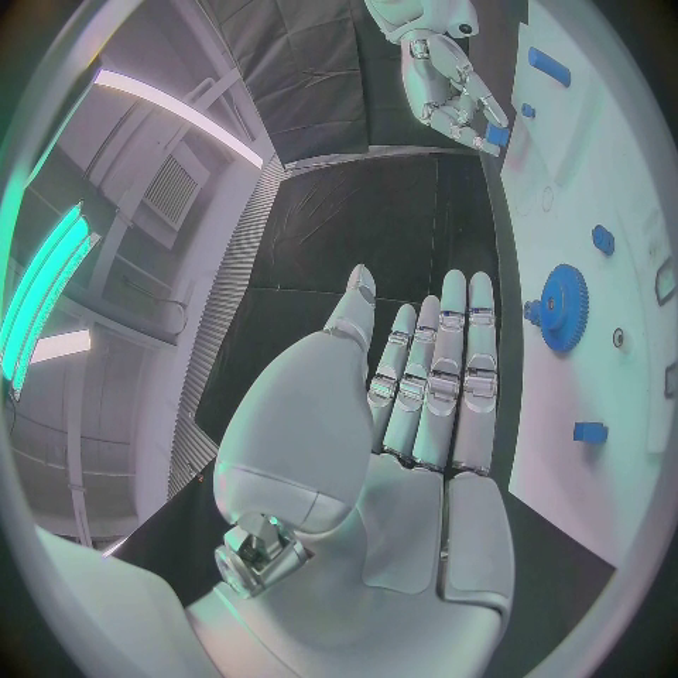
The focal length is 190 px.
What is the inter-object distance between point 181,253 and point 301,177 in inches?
62.87

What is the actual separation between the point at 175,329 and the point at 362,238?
178.9 centimetres

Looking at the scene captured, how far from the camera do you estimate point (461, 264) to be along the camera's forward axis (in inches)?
25.46

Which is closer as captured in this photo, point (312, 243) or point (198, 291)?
point (312, 243)

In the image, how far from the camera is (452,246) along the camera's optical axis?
67.3cm

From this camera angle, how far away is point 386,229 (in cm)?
79.7

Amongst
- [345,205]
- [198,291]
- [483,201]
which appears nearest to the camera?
[483,201]

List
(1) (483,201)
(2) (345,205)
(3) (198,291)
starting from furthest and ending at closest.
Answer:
(3) (198,291), (2) (345,205), (1) (483,201)

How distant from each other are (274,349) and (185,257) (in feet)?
5.807

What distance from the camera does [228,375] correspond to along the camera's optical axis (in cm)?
95.6

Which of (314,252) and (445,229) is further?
(314,252)

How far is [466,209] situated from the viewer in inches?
26.76

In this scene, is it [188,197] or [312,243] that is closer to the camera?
[312,243]

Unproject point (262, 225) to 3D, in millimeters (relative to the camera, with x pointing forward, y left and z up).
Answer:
(1224, 580, 670)

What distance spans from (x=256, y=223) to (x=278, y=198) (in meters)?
0.242

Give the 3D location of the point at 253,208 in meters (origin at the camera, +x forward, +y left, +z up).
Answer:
(1.348, 0.734, 0.878)

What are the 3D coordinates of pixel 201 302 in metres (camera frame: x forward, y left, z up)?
(1.382, 1.217, 0.259)

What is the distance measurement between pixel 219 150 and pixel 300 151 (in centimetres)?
175.5

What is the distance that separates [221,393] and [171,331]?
1.111m

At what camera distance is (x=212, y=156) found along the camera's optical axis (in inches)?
65.85

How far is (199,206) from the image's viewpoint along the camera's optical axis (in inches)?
67.25

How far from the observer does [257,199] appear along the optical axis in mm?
1357

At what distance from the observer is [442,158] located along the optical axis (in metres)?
0.784
